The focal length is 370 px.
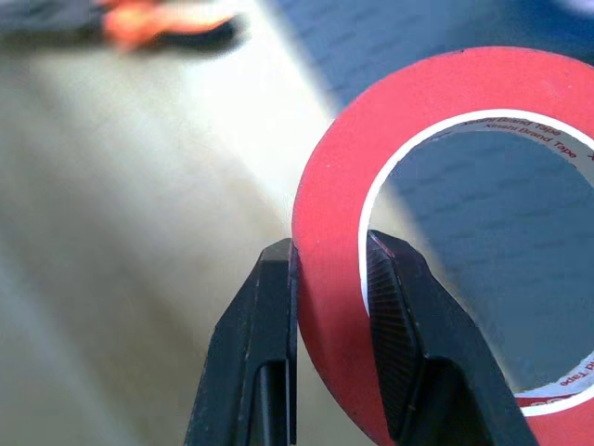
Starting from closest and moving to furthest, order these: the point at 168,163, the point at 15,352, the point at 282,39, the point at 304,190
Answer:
the point at 304,190
the point at 15,352
the point at 168,163
the point at 282,39

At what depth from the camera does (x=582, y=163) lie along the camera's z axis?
10.3 cm

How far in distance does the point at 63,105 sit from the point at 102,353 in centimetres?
12.6

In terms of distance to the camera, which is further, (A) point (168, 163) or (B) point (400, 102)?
(A) point (168, 163)

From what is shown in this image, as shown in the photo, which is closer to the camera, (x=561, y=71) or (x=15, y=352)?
(x=561, y=71)

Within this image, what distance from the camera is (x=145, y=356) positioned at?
0.552 ft

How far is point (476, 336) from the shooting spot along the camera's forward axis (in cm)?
6.2

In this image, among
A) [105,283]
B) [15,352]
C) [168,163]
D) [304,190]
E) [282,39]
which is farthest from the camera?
[282,39]

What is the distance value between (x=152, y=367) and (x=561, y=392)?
0.156 m

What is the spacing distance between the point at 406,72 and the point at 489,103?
0.023 meters

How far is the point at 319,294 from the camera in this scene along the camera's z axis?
0.086m

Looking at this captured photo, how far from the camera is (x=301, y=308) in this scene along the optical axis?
3.39 inches

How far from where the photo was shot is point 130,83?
211 millimetres

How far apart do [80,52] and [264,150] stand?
0.391 ft

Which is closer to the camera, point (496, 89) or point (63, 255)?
point (496, 89)

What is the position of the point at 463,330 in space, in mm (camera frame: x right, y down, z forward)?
(30, 19, 63)

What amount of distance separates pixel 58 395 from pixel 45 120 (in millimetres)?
128

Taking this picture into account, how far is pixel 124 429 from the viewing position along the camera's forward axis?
0.154 m

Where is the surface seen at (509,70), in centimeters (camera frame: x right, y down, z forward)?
(5.8, -4.0, 9.7)

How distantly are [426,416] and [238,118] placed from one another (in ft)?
0.722

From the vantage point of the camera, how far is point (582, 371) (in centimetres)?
9.6

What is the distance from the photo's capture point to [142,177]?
197 mm

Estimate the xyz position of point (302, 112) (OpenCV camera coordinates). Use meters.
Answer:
(0.007, -0.083, 0.281)
